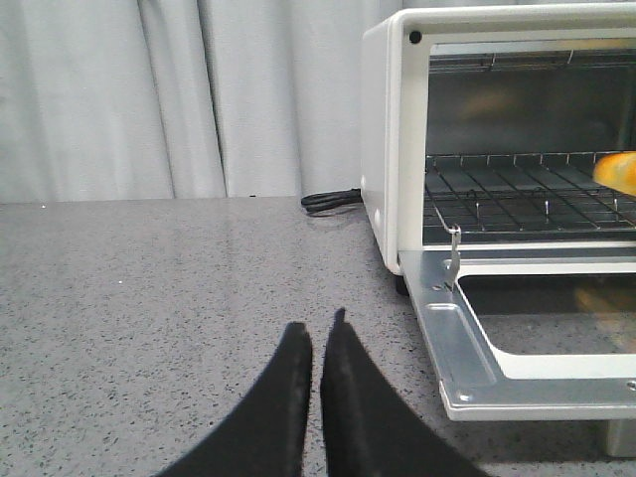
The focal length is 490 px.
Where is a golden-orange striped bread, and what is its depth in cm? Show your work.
Location: (614, 171)
Edge pixels: (614, 154), (614, 189)
Size in the image = 189 − 154 = 35 px
Real size ≈ 2.6 cm
Distance from the camera = focal length × real size ÷ size in the image = 490 × 2.6 ÷ 35 = 36.4 cm
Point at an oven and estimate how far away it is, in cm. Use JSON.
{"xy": [495, 106], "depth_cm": 52.7}
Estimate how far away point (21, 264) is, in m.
0.47
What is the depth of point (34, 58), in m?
0.64
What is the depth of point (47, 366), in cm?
31.0
